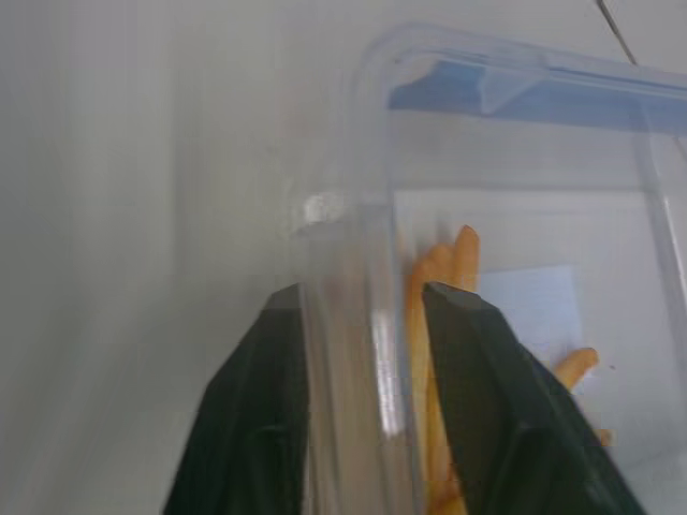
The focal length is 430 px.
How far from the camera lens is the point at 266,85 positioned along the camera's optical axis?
0.422 ft

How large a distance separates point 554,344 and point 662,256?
0.081 m

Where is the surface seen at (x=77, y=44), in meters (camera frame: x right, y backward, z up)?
(-0.071, -0.111, 0.057)

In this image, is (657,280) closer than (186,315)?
No

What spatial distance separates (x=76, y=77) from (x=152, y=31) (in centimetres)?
2.5

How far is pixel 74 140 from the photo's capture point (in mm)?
109

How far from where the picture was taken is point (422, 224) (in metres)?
0.141

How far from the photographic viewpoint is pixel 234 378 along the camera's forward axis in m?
0.067

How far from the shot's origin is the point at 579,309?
164 millimetres

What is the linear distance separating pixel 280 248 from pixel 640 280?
0.519ft

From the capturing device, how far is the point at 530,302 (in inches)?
6.11

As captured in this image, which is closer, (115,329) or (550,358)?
(115,329)

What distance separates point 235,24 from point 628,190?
174 mm

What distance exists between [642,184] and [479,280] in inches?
4.10

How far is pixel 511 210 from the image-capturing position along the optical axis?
159 mm

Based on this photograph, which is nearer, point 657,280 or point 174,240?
point 174,240

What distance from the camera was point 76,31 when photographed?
0.366 ft

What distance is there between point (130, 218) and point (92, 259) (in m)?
0.014

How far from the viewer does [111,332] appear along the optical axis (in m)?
0.103

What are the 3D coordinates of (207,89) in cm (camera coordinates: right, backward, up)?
(-3.9, -12.0, 4.9)

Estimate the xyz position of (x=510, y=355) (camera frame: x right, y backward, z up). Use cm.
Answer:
(2.6, -6.7, -1.5)
